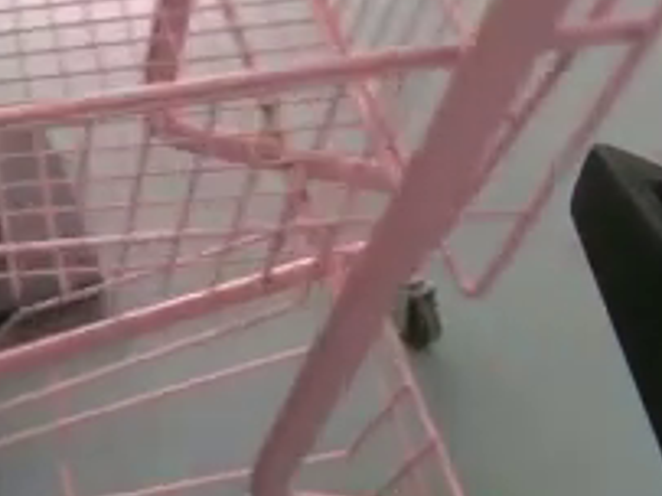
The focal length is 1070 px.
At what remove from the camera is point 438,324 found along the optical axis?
1298 millimetres

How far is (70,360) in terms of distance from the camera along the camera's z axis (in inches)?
46.86

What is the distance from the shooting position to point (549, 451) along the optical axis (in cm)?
121.8

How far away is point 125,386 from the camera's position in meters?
1.192

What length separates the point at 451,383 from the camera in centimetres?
125.7

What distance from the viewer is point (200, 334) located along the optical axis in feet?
4.039

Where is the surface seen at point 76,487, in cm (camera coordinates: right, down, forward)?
(-26.7, 25.3, 110.8)

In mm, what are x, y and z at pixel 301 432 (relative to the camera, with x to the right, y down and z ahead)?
(-20, 108, 645)

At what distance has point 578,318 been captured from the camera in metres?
1.325

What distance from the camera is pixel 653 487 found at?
47.20 inches

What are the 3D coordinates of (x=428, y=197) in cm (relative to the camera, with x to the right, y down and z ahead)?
(4.0, -2.2, 49.9)

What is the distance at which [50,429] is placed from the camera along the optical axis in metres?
1.126
